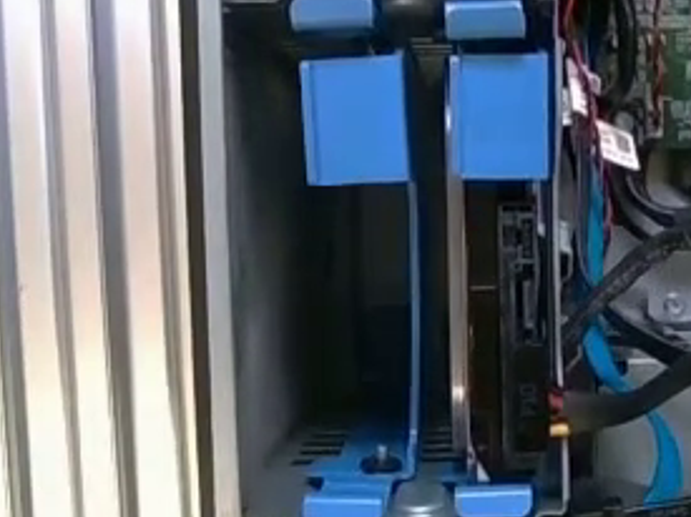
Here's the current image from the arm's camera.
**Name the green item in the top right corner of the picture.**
A circuit board

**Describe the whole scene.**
The photo looks into the inside of a computer or similar electronic device. Blue drive brackets sit in a dark bay in the middle, with a ridged, silvery panel on the left. On the right are cables in several colours and part of a green circuit board.

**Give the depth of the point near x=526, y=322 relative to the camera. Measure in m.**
The distance from the camera to the point near x=526, y=322 is 0.213 m.

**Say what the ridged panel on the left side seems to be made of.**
It seems to be made of metal.

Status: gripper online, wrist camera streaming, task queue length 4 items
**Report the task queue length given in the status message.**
The task queue length is 4 items.

